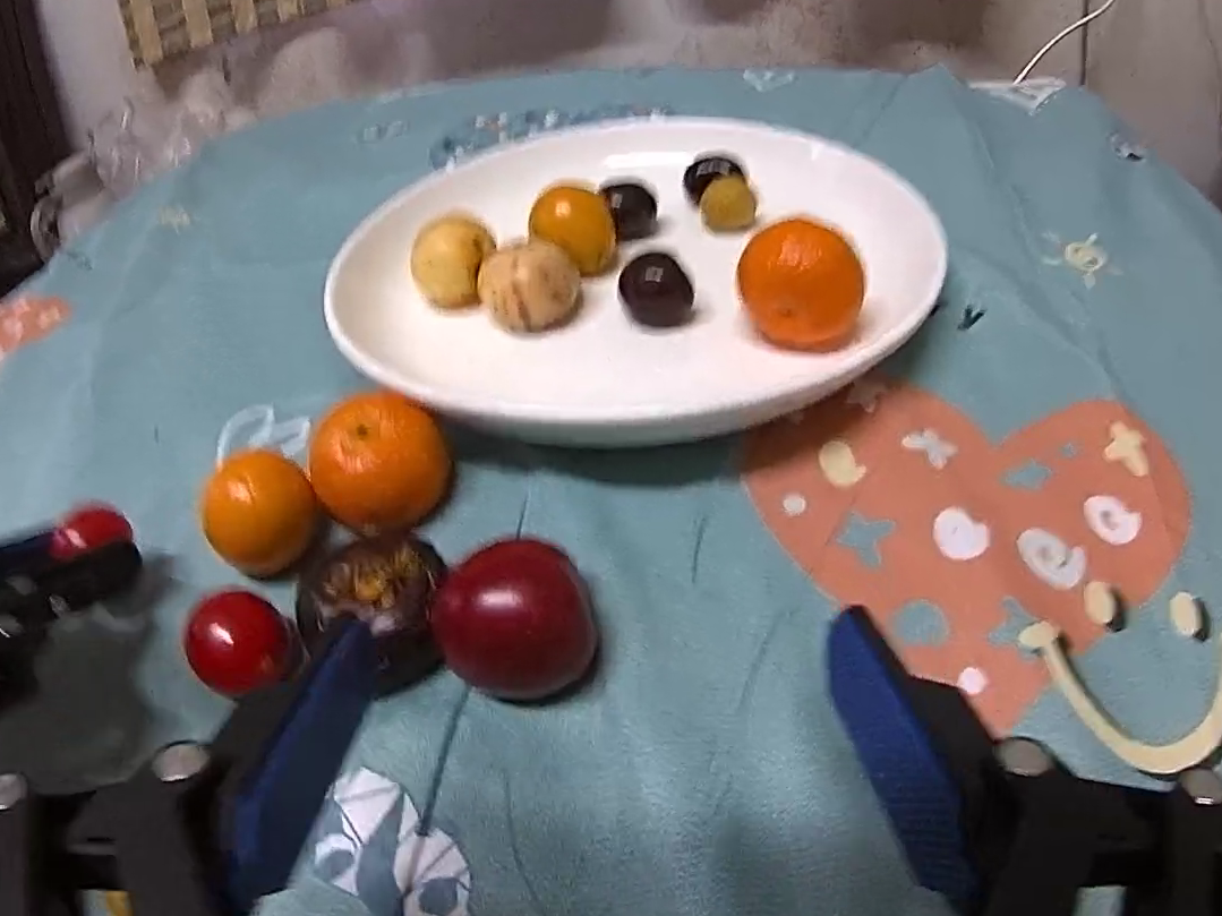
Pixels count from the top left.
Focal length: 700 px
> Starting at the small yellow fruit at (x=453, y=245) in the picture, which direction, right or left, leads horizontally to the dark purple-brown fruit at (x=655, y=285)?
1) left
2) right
2)
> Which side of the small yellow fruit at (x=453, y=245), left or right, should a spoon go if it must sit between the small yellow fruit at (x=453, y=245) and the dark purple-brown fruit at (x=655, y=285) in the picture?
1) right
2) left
1)
